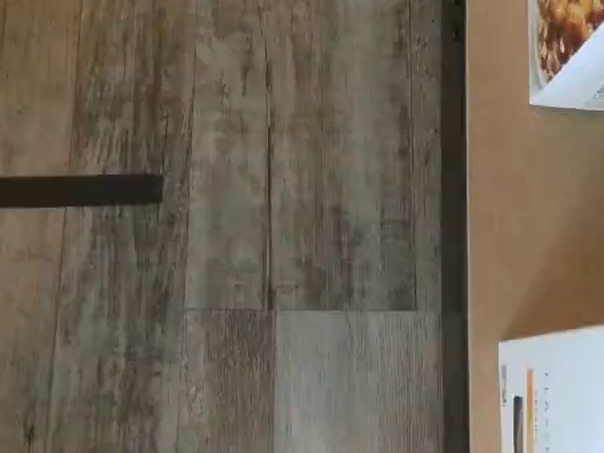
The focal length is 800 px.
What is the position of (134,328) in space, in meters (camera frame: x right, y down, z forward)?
(-0.096, 0.058, 0.465)

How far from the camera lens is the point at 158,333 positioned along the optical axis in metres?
0.46

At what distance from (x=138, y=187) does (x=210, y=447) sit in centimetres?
15.4

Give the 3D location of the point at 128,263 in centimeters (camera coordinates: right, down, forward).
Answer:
(-10.0, 2.1, 47.0)

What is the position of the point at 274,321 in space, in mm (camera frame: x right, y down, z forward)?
(-16, 55, 464)

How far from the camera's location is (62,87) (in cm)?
48.6

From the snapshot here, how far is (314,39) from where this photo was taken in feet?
1.61

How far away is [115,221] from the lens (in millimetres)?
474

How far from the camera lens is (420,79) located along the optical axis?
19.16 inches

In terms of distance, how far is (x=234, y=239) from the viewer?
0.47 m

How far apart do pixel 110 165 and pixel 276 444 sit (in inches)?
7.39

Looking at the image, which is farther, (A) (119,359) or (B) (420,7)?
(B) (420,7)

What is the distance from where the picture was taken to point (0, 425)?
459 millimetres

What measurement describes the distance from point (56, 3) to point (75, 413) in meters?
0.24

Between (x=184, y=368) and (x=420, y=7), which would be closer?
(x=184, y=368)

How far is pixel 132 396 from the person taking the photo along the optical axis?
460 millimetres

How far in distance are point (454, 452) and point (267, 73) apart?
24.6 cm

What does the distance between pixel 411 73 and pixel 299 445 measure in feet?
0.75

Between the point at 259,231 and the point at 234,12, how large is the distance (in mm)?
137

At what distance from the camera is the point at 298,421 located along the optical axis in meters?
0.46
